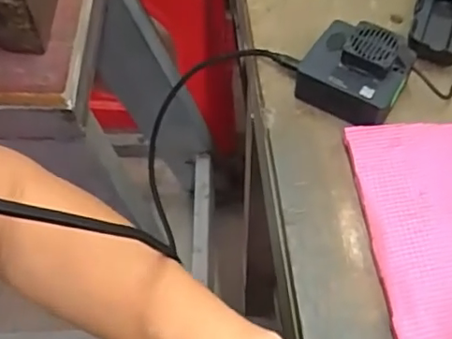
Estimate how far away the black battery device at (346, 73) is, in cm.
46.0
